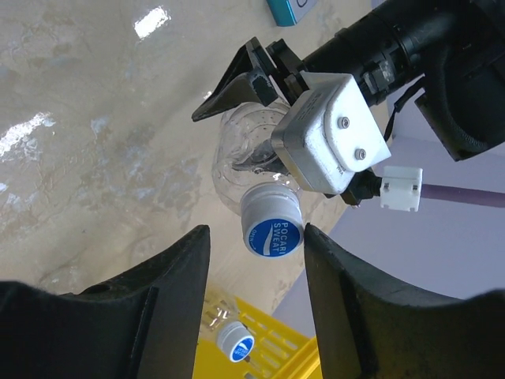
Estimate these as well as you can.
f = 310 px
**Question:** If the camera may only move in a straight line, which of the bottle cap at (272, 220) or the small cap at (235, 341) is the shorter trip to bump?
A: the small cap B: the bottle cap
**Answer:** B

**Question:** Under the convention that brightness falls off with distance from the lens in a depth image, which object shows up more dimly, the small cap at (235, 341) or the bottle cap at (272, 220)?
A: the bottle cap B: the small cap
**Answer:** B

